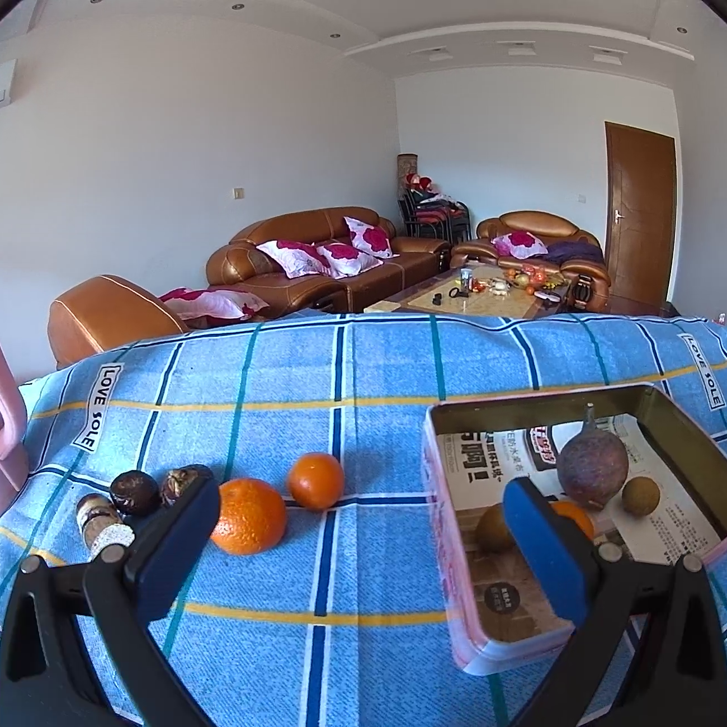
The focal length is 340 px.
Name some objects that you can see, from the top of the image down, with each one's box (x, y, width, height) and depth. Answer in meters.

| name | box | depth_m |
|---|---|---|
| brown leather sofa | [206, 207, 244, 111] | 2.095 |
| brown leather sofa | [450, 211, 161, 101] | 2.390 |
| pink floral pillow | [344, 217, 52, 41] | 2.807 |
| pink floral pillow | [491, 230, 57, 29] | 2.802 |
| pink floral pillow | [257, 240, 75, 39] | 2.052 |
| pink floral pillow | [317, 242, 66, 37] | 2.313 |
| brown leather sofa | [48, 275, 142, 94] | 0.814 |
| pink floral pillow | [160, 288, 108, 32] | 1.212 |
| purple round fruit | [556, 404, 73, 105] | 0.156 |
| newspaper sheet | [437, 414, 283, 228] | 0.129 |
| orange fruit | [286, 452, 58, 59] | 0.188 |
| small brown fruit | [160, 464, 54, 43] | 0.192 |
| small brown fruit | [110, 470, 51, 46] | 0.186 |
| orange fruit | [211, 478, 75, 77] | 0.158 |
| orange fruit | [551, 501, 43, 39] | 0.141 |
| small brown fruit | [475, 503, 40, 50] | 0.151 |

